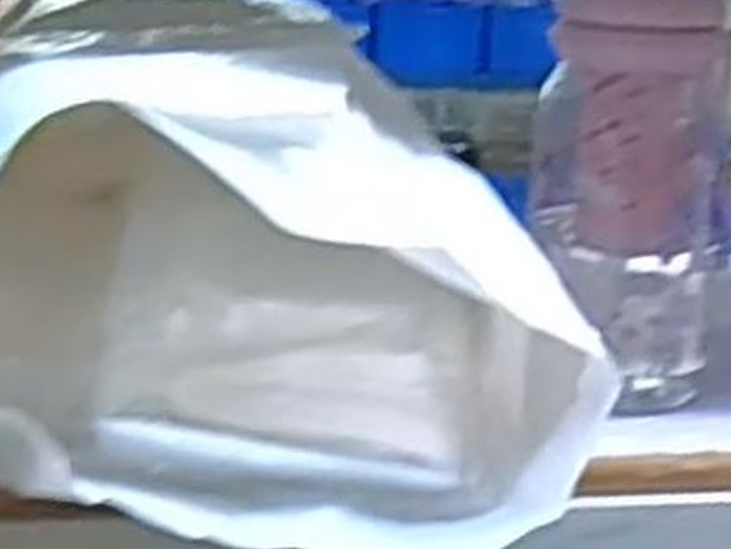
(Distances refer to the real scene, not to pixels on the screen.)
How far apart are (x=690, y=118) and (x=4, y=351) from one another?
0.894 ft

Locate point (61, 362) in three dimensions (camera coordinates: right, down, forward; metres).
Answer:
(-0.110, 0.032, 0.497)

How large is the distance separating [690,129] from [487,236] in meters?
0.141

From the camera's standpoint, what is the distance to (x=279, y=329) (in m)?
0.468

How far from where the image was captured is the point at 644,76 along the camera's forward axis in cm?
54.0

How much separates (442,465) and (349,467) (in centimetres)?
3.0

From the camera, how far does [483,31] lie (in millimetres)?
663

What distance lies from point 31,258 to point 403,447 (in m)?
0.177

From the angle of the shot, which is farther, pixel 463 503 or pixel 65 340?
pixel 65 340

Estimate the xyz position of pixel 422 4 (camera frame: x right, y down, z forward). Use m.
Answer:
(0.028, -0.131, 0.672)

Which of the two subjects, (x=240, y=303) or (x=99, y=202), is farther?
(x=99, y=202)

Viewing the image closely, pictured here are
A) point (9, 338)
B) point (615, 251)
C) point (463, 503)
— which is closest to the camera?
point (463, 503)

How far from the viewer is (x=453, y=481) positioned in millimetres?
438

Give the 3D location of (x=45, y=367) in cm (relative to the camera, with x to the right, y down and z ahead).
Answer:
(-11.5, 3.3, 49.3)

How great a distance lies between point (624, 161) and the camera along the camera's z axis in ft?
1.797

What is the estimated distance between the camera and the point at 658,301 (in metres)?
0.557

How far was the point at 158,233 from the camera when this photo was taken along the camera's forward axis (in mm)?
493

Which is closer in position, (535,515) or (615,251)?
(535,515)

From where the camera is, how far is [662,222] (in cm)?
54.5

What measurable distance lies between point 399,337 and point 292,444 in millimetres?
58

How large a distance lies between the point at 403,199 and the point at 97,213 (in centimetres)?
17.7

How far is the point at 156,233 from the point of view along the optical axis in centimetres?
49.3

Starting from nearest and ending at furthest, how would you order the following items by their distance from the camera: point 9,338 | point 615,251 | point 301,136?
1. point 301,136
2. point 9,338
3. point 615,251
